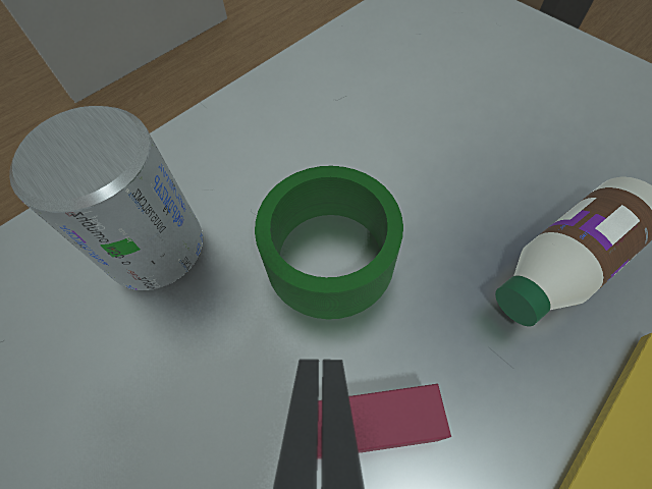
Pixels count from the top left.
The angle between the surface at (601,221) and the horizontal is 10°.
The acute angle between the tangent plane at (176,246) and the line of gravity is 0°.
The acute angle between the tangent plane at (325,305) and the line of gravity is 0°.
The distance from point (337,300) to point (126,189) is 0.13 meters.
